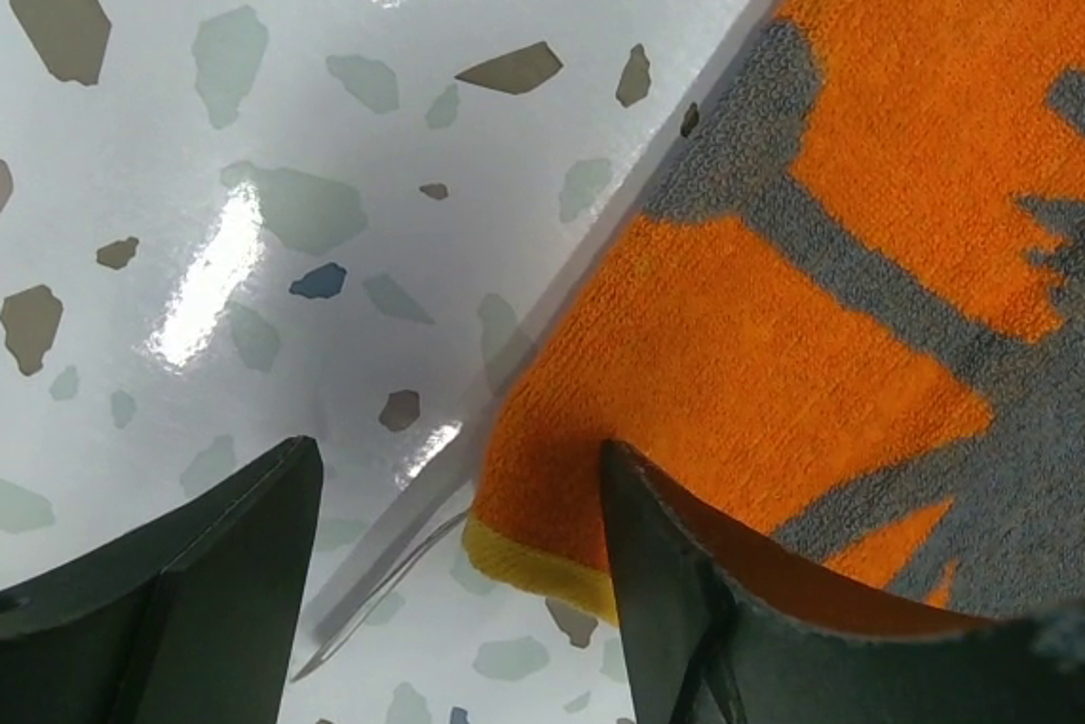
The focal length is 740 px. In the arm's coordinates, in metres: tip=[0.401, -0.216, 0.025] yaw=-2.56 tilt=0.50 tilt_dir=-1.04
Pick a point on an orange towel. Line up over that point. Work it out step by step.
Orange towel: at (835, 327)
Spot straight below the gripper: (458, 427)
Error right in the picture ≈ 0.076 m
Error up in the picture ≈ 0.024 m
Picture right, in the arm's axes = (cos(yaw), sin(yaw)) = (cos(-2.56), sin(-2.56)) = (-0.836, -0.549)
Picture up, in the arm's axes = (-sin(yaw), cos(yaw)) = (0.549, -0.836)
Move = error right * picture right + error up * picture up = 0.076 * (-0.836, -0.549) + 0.024 * (0.549, -0.836) = (-0.050, -0.062) m
New position = tip + move = (0.401, -0.216) + (-0.050, -0.062) = (0.351, -0.278) m
Distance to move = sqrt((-0.050)^2 + (-0.062)^2) = 0.080 m
Lined up before the move (within 0.02 m)? 0.080 >= 0.02, so no
